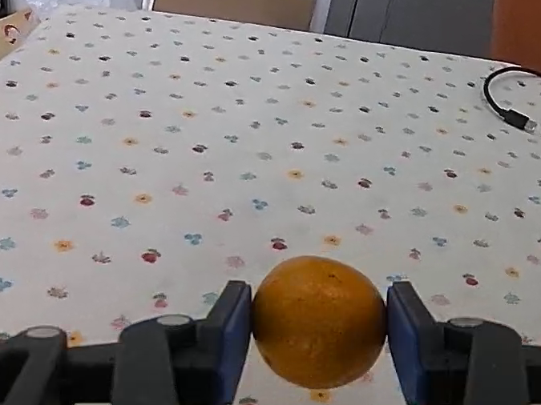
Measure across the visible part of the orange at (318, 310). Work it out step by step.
Physical size: about 3.2 cm
Edge pixels: (318, 257), (318, 389)
Apparent size = 389 - 257 = 132 px
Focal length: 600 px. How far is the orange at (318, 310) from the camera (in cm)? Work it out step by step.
Depth = focal length * physical size / apparent size = 600 * 3.2 / 132 = 14.5 cm
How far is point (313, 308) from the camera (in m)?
0.13
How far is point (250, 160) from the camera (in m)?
0.32
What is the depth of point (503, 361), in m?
0.09
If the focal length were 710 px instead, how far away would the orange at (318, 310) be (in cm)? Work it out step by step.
Depth = focal length * physical size / apparent size = 710 * 3.2 / 132 = 17.2 cm
